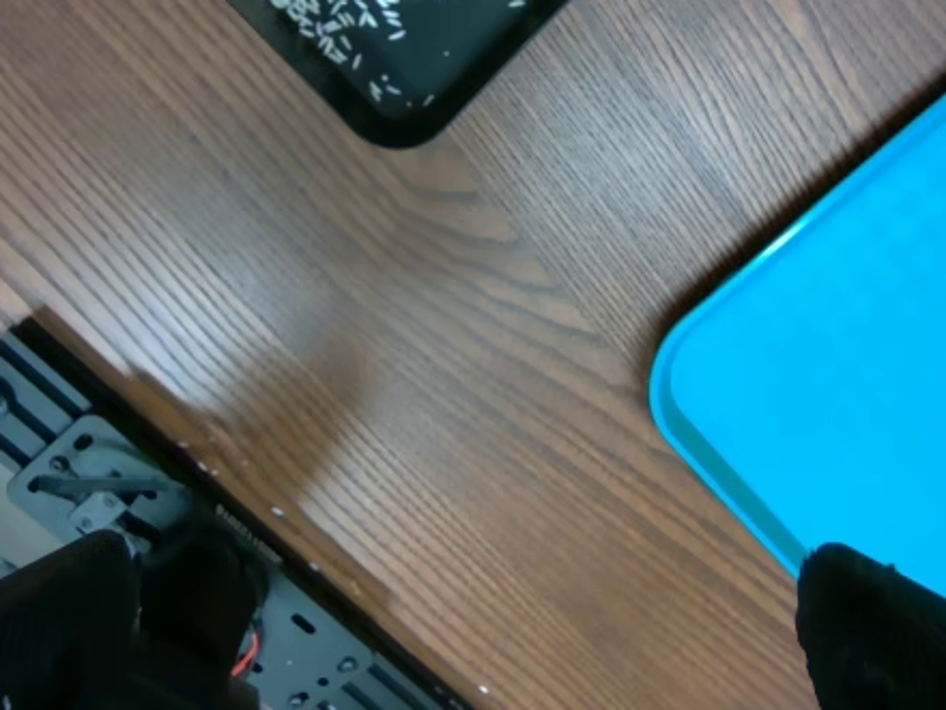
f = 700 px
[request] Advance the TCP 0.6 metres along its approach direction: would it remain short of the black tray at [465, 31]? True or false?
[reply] false
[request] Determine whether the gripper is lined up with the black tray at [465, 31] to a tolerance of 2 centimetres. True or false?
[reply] false
